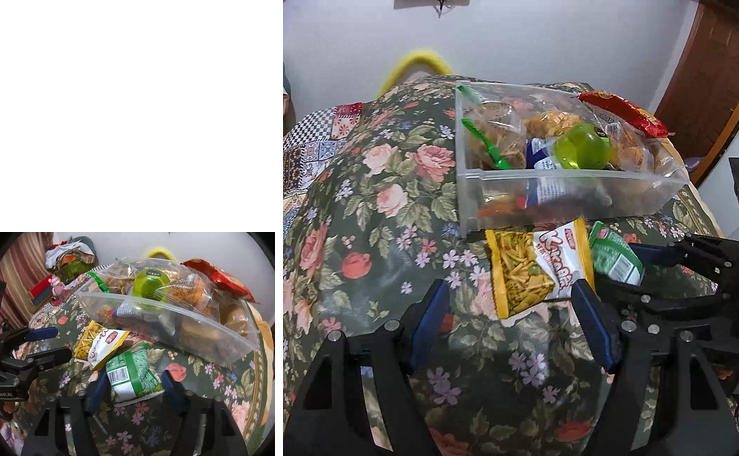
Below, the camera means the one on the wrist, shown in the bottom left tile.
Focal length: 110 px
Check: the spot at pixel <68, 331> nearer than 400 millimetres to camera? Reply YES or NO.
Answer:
YES.
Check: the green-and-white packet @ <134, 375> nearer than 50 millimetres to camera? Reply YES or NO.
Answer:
NO.
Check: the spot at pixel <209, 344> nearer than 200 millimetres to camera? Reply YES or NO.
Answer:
YES.
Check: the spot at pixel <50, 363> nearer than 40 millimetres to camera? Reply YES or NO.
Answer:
NO.
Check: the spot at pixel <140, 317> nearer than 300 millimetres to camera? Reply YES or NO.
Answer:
YES.
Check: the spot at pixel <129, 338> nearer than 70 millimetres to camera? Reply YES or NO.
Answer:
NO.
